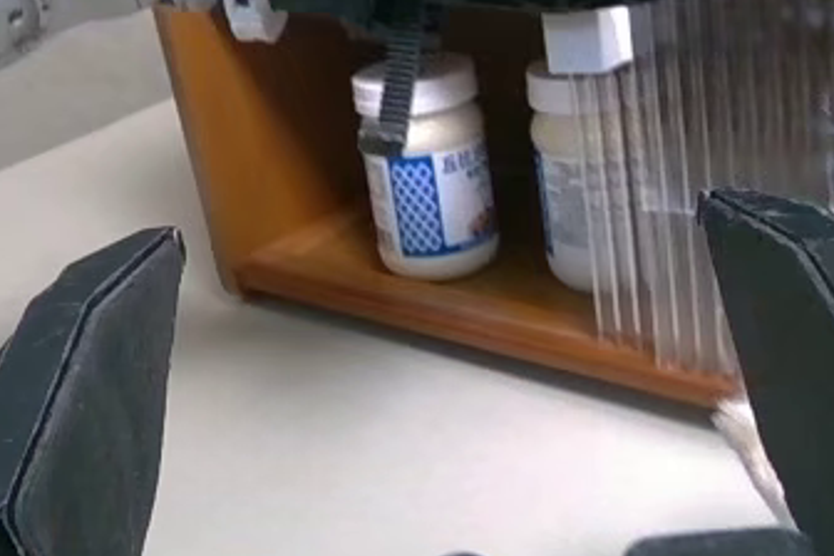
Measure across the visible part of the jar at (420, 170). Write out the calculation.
Physical span ≈ 5.2 cm
Edge pixels: (369, 177), (487, 161)
Apparent span = sqrt((487 - 369)^2 + (177 - 161)^2) = 119 px
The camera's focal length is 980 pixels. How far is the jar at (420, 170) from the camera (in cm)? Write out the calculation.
Depth = focal length * physical span / apparent span = 980 * 5.2 / 119 = 42.8 cm
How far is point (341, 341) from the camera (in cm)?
43.9
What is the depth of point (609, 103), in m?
0.33
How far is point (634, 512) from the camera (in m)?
0.30
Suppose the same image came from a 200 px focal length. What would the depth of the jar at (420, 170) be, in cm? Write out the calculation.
Depth = focal length * physical span / apparent span = 200 * 5.2 / 119 = 8.7 cm
